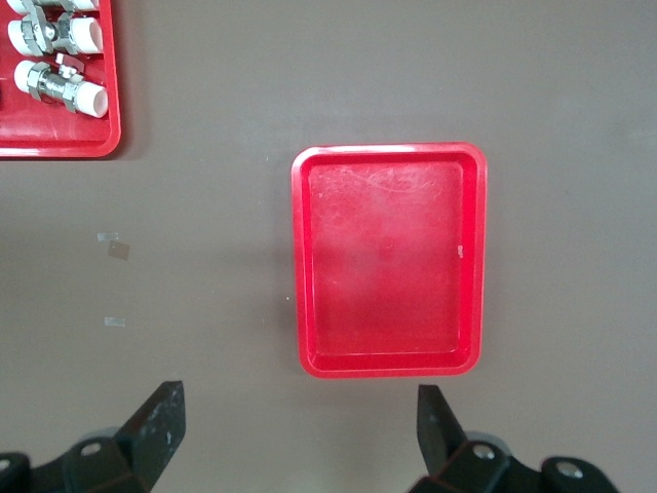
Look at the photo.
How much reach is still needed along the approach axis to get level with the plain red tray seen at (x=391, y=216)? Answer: It's 41 centimeters.
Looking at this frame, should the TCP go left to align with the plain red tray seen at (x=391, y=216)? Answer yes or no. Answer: No
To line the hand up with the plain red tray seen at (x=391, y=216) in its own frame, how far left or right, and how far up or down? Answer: The gripper should go 10 centimeters right and 6 centimeters up.
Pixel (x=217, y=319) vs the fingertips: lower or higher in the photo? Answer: In the photo, pixel (x=217, y=319) appears higher than the fingertips.
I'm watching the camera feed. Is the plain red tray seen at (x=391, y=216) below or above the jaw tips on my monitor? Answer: In the picture, the plain red tray seen at (x=391, y=216) is above the jaw tips.
